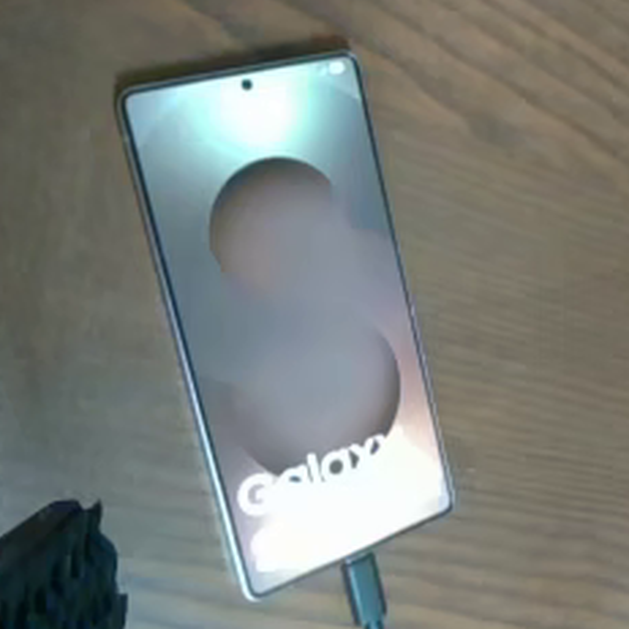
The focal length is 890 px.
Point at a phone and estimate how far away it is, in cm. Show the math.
Pixel: (249, 140)
Edges: (234, 70), (346, 556)
Apparent size = √((346 − 234)² + (556 − 70)²) = 499 px
True size ≈ 15.9 cm
Depth = focal length × true size / apparent size = 890 × 15.9 / 499 = 28.4 cm
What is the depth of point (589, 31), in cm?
35.2
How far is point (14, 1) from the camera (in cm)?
24.6
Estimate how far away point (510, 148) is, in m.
0.333
